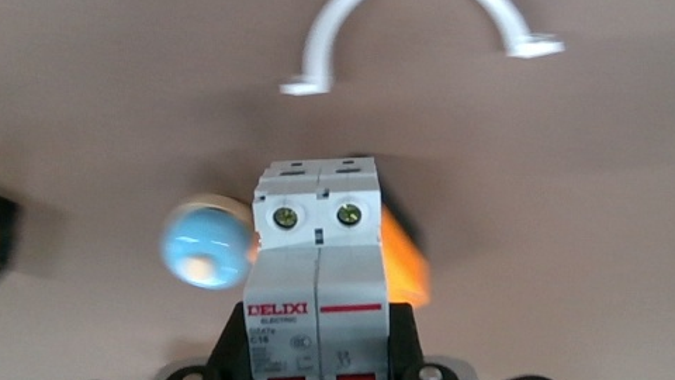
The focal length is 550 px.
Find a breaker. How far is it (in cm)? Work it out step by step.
Location: (317, 306)
Edges: (246, 313), (387, 305)
Size in pixels = sqrt((387 - 246)^2 + (313 - 305)^2) = 141 px
Actual size: about 3.6 cm
Depth = focal length * actual size / size in pixels = 550 * 3.6 / 141 = 14.0 cm
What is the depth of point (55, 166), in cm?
38.6
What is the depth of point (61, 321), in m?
0.452
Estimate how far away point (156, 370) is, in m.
0.464
